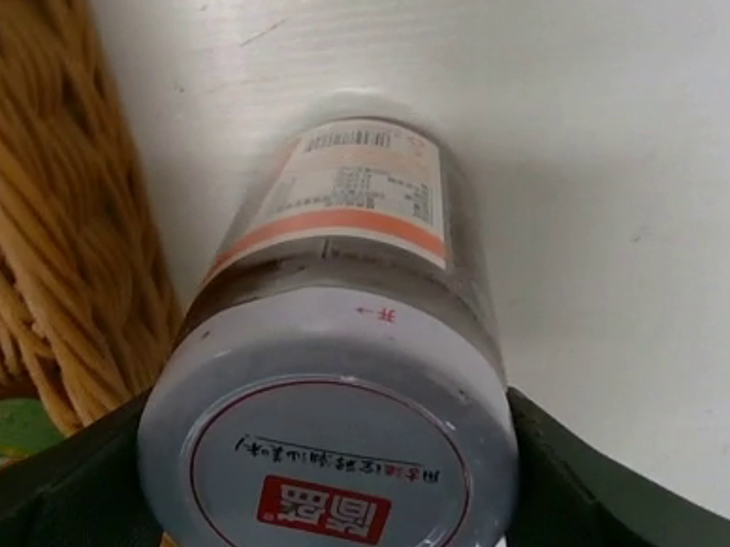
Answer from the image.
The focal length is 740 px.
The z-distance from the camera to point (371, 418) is 10.6 cm.
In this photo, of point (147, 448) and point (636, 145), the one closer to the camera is point (147, 448).
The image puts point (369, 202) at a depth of 13.7 cm.
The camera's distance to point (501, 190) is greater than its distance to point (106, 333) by 3.2 cm.
